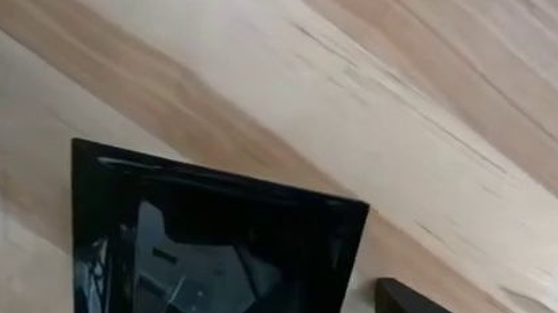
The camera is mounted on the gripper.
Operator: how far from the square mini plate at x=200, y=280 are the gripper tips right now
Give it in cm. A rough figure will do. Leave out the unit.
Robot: 4
